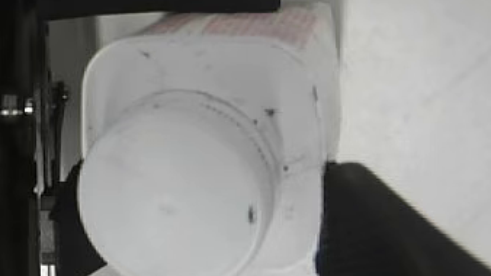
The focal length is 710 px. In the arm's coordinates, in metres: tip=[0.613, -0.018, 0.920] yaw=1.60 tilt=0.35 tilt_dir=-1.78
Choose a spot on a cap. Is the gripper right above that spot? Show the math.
Cap: at (170, 199)
Spot straight below the gripper: (186, 179)
Error right in the picture ≈ -0.003 m
Error up in the picture ≈ -0.004 m
Picture right, in the arm's axes = (cos(yaw), sin(yaw)) = (cos(1.60), sin(1.60)) = (-0.029, 1.000)
Picture up, in the arm's axes = (-sin(yaw), cos(yaw)) = (-1.000, -0.029)
Move = error right * picture right + error up * picture up = -0.003 * (-0.029, 1.000) + (-0.004) * (-1.000, -0.029) = (0.004, -0.003) m
Target = tip + move = (0.613, -0.018) + (0.004, -0.003) = (0.617, -0.021) m
Distance to move = sqrt(0.004^2 + (-0.003)^2) = 0.005 m
Lined up (within 0.02 m)? 0.005 < 0.02, so yes
